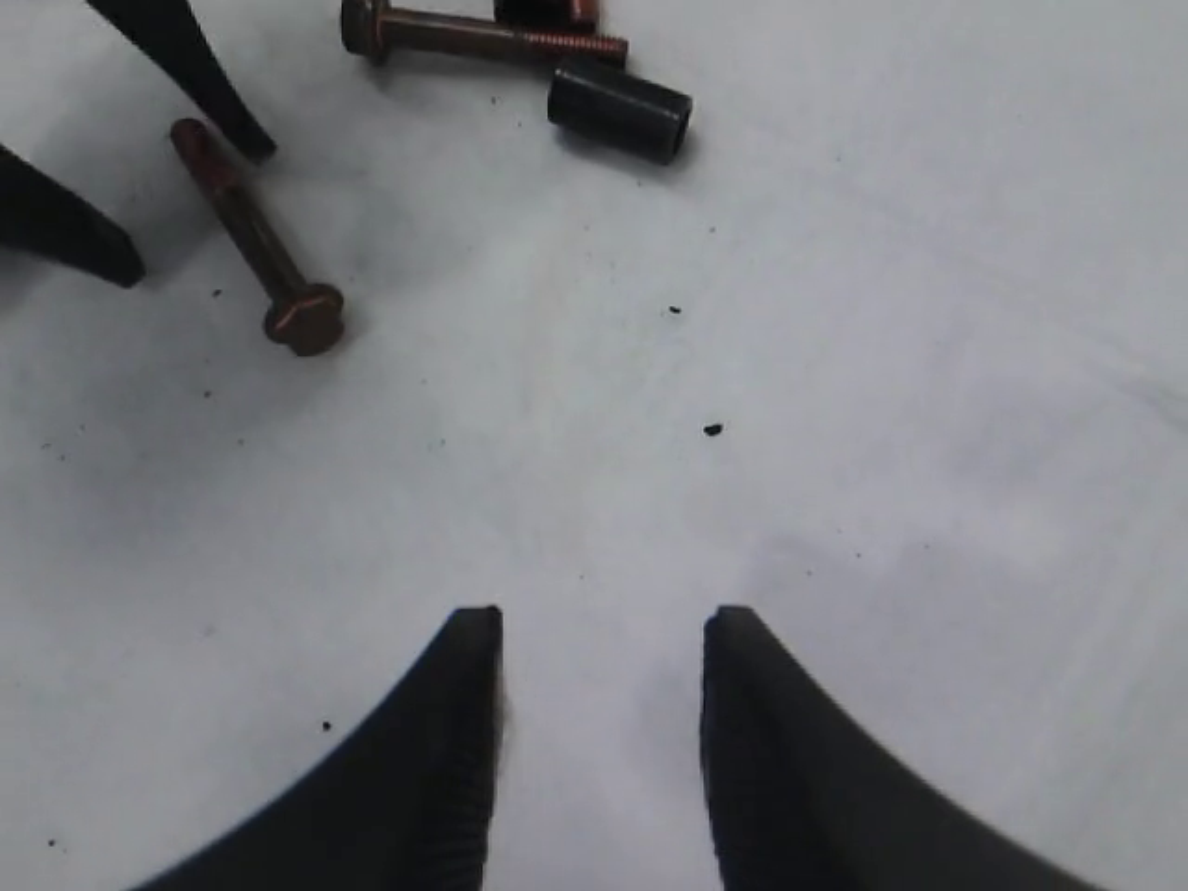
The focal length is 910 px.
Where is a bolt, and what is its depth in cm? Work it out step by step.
Position in the image: (377, 26)
Edge pixels: (342, 31), (600, 35)
Apparent span = √((600 − 342)² + (35 − 31)²) = 258 px
Actual span ≈ 6.8 cm
Depth = focal length × actual span / apparent span = 910 × 6.8 / 258 = 24.0 cm
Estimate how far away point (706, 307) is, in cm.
23.6
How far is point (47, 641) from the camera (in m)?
0.231
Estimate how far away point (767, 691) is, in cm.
8.8
